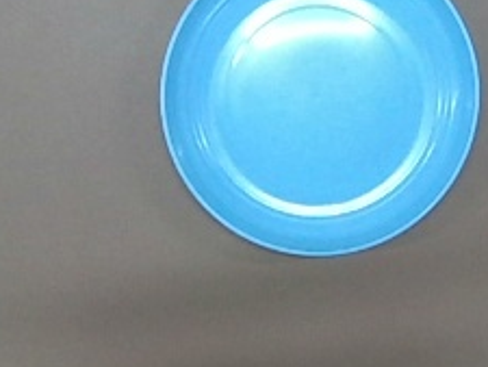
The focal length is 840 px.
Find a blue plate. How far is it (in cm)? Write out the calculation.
Pixel: (319, 66)
Edges: (161, 95), (478, 95)
Apparent size = 478 - 161 = 317 px
Real size ~ 19.7 cm
Distance = focal length * real size / apparent size = 840 * 19.7 / 317 = 52.2 cm
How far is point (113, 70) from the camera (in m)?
0.545
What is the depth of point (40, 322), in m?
0.570
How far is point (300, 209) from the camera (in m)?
0.549
